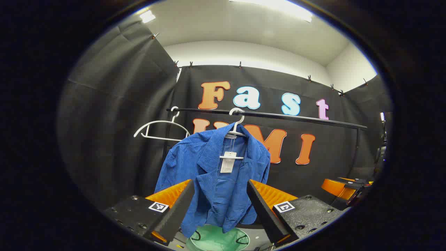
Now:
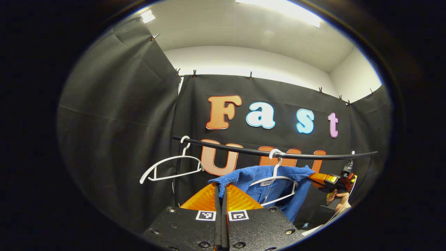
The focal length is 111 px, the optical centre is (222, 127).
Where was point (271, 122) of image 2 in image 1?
[256, 103]
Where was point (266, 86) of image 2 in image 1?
[253, 73]
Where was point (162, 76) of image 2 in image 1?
[162, 67]
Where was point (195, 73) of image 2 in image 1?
[191, 64]
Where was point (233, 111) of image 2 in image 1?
[222, 94]
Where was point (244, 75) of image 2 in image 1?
[234, 64]
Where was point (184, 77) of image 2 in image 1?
[182, 68]
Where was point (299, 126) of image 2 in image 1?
[284, 108]
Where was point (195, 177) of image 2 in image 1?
hidden
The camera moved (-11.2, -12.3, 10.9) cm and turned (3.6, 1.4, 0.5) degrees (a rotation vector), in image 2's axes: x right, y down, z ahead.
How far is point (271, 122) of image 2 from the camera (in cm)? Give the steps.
Match in image 1: (256, 103)
Lens distortion: too large to triangulate
Depth by eye ~ 78.1 cm
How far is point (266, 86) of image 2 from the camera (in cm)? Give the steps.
Match in image 1: (253, 73)
Lens distortion: too large to triangulate
Depth by eye ~ 87.1 cm
